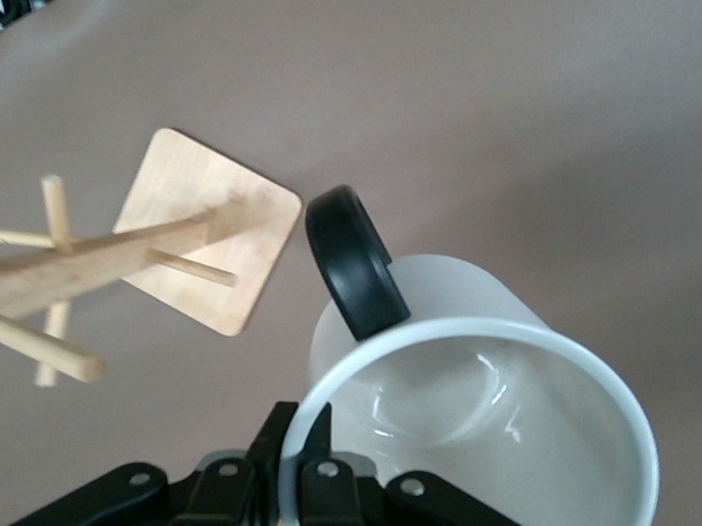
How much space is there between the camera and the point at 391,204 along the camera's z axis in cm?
48.5

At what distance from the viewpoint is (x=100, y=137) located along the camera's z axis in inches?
19.46

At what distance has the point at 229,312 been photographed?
50.6 centimetres

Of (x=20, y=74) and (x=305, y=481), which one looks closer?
(x=305, y=481)

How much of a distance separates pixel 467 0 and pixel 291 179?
224mm

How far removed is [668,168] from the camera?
0.461m

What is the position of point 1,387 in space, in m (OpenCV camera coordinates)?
(-0.391, 0.139, 0.551)

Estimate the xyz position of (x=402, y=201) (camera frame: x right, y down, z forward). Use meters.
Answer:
(0.049, -0.058, 0.484)

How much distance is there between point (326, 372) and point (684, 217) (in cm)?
46.1

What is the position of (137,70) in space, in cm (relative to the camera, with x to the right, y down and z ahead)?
(-20.7, -18.7, 48.0)

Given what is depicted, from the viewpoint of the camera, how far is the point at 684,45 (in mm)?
444

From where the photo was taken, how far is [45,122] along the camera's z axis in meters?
0.496

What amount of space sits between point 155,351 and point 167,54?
30.0cm

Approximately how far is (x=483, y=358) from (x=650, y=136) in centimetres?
36.5

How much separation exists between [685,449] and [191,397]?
492mm

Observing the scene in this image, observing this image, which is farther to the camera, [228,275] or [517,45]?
[517,45]

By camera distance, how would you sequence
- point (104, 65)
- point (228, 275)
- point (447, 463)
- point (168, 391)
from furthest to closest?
point (168, 391) > point (104, 65) > point (228, 275) > point (447, 463)

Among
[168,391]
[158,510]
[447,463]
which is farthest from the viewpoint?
[168,391]

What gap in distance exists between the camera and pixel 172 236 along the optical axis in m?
0.411

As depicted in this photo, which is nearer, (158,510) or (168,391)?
(158,510)

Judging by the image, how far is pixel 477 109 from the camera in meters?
0.465

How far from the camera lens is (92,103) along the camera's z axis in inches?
19.25

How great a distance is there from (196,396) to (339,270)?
0.461 meters
